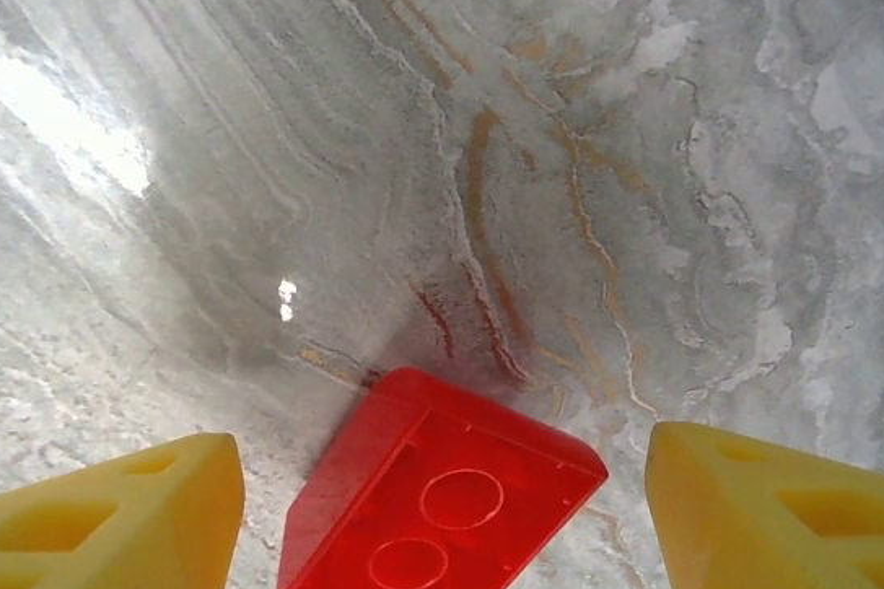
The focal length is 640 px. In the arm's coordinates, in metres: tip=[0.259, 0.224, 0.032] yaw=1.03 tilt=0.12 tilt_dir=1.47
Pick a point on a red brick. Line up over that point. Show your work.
Red brick: at (438, 500)
Where the gripper would land: (444, 455)
Gap right in the picture ≈ -0.001 m
Gap up in the picture ≈ -0.005 m
Picture right, in the arm's axes = (cos(yaw), sin(yaw)) = (cos(1.03), sin(1.03)) = (0.515, 0.857)
Picture up, in the arm's axes = (-sin(yaw), cos(yaw)) = (-0.857, 0.515)
Move = gap right × picture right + gap up × picture up = -0.001 × (0.515, 0.857) + (-0.005) × (-0.857, 0.515) = (0.004, -0.003) m
Goal = tip + move = (0.259, 0.224) + (0.004, -0.003) = (0.263, 0.221) m
Length of the move = √(0.004² + (-0.003)²) = 0.005 m
Already lined up (within 0.02 m)? 0.005 < 0.02, so yes
